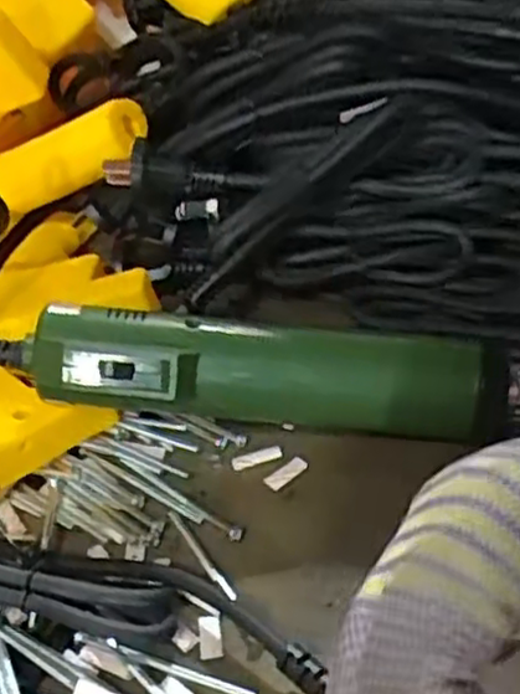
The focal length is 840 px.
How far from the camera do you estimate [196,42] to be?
17.18 inches

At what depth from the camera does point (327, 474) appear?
347 millimetres

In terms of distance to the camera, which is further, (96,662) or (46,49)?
(46,49)

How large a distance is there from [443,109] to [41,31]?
0.789 feet

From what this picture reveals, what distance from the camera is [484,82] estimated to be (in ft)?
1.32

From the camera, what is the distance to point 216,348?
1.067 ft

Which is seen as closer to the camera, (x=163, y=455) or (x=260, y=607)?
(x=260, y=607)

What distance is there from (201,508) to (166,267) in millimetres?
143

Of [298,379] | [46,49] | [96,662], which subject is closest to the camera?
[96,662]

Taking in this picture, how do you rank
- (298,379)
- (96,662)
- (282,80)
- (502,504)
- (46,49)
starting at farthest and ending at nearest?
(46,49) > (282,80) > (298,379) > (96,662) > (502,504)

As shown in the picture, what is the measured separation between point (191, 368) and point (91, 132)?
166mm

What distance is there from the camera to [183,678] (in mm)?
276

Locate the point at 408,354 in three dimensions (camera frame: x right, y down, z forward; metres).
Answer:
(0.059, 0.004, 0.333)

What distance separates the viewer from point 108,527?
331mm

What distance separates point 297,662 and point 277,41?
282 millimetres

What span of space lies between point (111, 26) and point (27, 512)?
331 mm

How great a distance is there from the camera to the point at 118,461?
357mm

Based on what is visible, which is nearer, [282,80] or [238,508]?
[238,508]

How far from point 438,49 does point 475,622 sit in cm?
30.4

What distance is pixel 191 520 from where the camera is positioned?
1.086 ft

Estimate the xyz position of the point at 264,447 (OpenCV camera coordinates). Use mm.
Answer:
(2, 43, 356)

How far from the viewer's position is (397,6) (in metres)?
0.38

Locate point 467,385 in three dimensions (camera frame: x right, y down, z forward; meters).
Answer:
(0.082, 0.016, 0.333)
